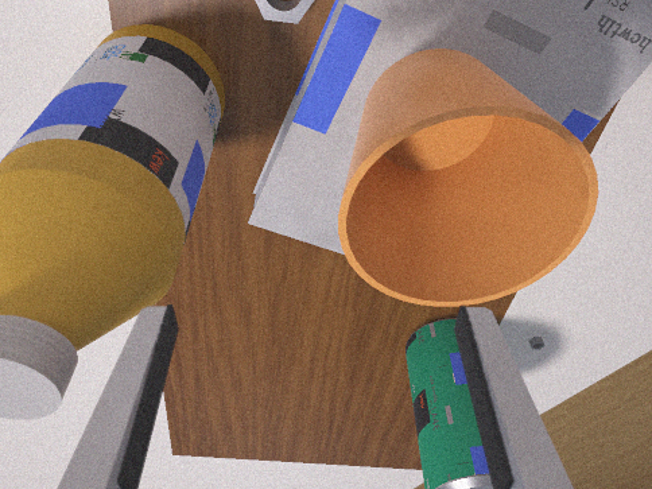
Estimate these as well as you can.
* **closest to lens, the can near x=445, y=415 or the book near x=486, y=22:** the book
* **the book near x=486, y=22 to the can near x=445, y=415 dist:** 22.9 centimeters
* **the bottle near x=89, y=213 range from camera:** 15.5 centimeters
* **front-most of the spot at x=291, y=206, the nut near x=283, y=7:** the nut near x=283, y=7
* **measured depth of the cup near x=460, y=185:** 25.0 centimeters
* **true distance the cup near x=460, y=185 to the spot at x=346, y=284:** 13.6 centimeters
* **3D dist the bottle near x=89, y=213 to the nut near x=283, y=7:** 13.4 centimeters
